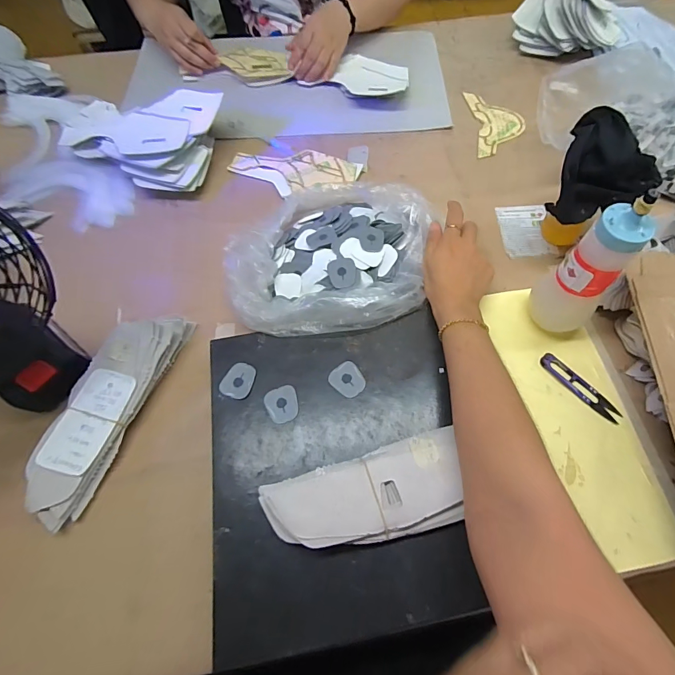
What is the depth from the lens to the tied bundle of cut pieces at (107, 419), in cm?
41.8
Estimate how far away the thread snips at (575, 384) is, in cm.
44.4
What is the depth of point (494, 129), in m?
0.664
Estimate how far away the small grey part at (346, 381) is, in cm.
42.9
